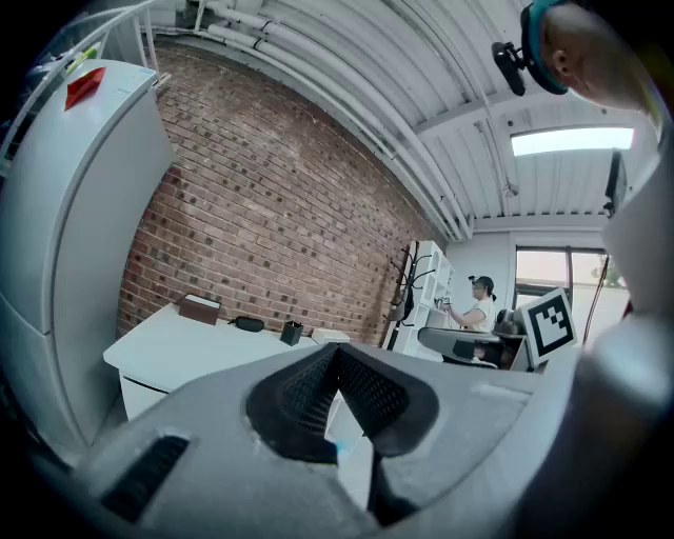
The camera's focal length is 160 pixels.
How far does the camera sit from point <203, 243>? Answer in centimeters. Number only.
72.6
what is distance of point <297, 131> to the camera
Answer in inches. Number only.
38.7
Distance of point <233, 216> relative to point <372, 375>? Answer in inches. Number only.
40.6
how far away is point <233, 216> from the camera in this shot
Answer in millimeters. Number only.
810
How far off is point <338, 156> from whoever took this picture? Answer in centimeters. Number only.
120.9
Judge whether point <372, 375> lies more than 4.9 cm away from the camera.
Yes
